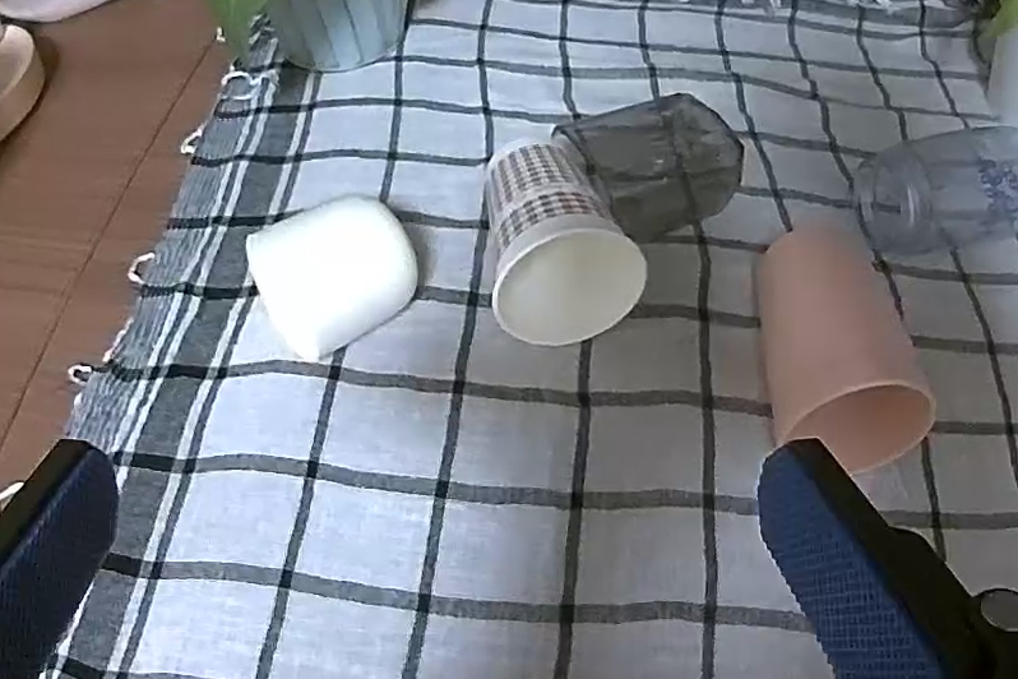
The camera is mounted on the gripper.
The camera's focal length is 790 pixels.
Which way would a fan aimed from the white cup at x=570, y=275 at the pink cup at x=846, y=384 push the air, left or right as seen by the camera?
right
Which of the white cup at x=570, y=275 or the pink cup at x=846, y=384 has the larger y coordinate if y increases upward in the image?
the white cup
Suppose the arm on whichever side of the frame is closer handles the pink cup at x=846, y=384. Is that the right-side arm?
yes
